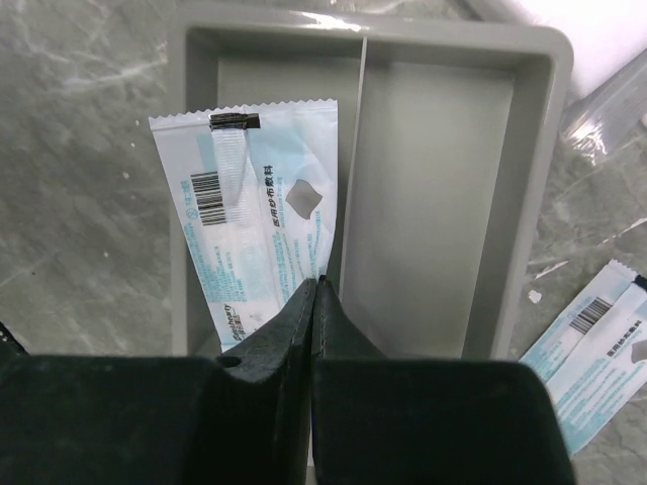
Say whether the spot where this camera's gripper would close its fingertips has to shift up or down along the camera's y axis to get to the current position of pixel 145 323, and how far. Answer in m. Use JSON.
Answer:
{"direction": "down", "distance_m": 0.027}

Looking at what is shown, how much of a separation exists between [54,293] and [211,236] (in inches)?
5.17

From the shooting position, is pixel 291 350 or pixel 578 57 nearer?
pixel 291 350

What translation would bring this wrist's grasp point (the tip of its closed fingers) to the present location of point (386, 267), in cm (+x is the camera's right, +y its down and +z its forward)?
(3.2, -0.5, 4.6)

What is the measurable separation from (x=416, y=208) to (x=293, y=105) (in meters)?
0.09

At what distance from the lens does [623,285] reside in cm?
18.5

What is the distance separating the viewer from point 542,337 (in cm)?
19.5

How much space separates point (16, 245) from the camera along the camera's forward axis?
208 mm

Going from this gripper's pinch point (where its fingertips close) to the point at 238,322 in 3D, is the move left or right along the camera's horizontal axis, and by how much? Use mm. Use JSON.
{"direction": "left", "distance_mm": 32}

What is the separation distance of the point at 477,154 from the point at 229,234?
114 mm

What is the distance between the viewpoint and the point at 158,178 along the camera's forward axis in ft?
0.63

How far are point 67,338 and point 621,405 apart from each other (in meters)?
0.30

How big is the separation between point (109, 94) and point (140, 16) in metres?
0.04

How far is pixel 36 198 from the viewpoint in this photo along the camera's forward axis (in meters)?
0.20

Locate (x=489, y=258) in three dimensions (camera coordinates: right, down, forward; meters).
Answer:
(0.072, 0.008, 0.180)

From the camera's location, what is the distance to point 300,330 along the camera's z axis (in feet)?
0.31

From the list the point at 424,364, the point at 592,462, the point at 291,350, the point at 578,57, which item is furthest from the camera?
the point at 592,462

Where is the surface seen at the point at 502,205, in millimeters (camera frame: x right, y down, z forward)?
(73, -15, 169)

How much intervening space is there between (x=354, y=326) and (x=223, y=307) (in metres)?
0.08

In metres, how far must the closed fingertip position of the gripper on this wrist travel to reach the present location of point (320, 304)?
0.03

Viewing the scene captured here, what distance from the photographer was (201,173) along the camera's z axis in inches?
5.25

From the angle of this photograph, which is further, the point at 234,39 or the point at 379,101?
the point at 379,101

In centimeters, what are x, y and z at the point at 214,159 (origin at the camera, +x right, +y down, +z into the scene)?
(-3.8, -2.7, 13.1)

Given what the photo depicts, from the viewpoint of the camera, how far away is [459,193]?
0.600 ft

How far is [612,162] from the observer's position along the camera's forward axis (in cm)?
17.4

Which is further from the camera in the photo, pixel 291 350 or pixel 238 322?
pixel 238 322

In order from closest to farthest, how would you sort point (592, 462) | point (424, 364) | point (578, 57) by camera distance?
point (424, 364)
point (578, 57)
point (592, 462)
